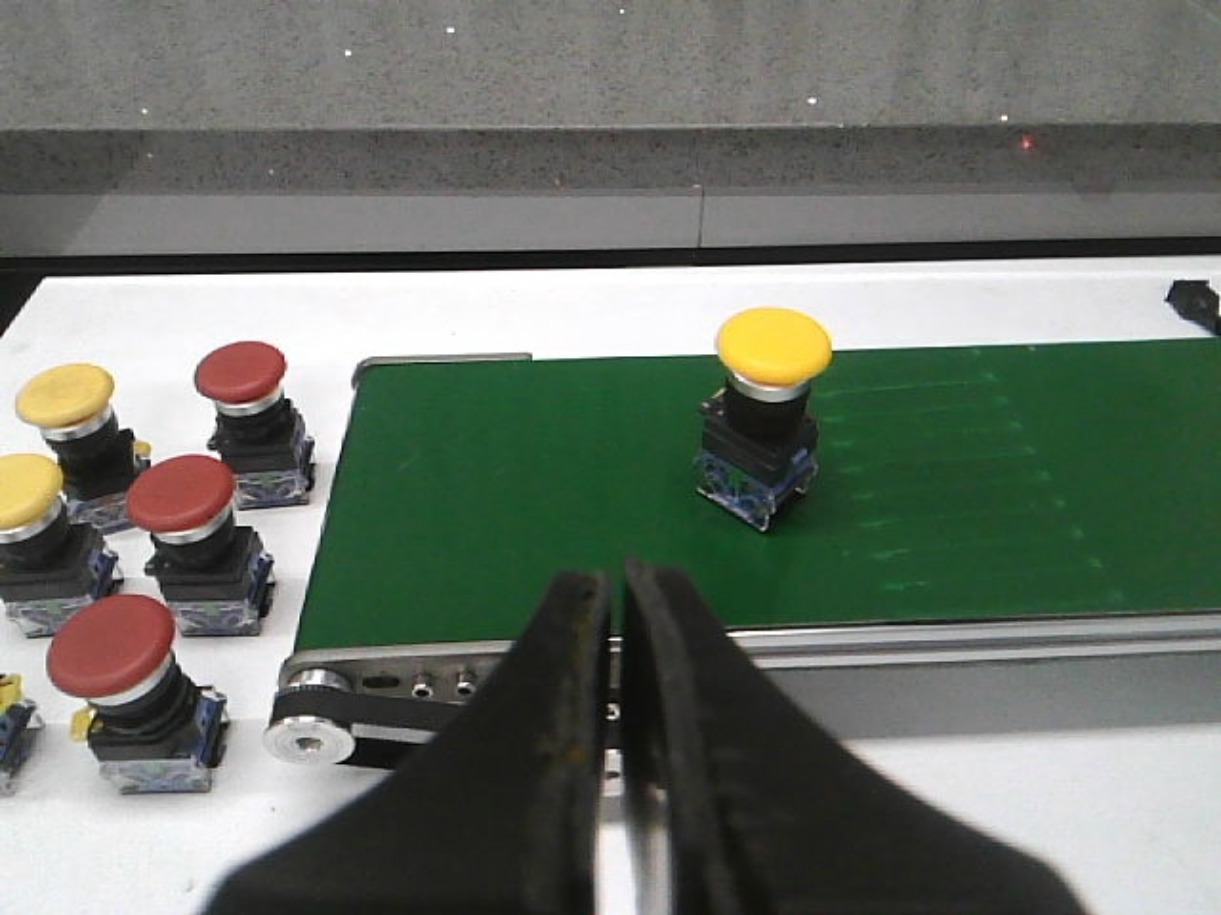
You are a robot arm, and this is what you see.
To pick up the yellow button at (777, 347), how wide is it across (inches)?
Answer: approximately 1.4 inches
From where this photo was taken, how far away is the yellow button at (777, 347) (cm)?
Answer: approximately 30.0 centimeters
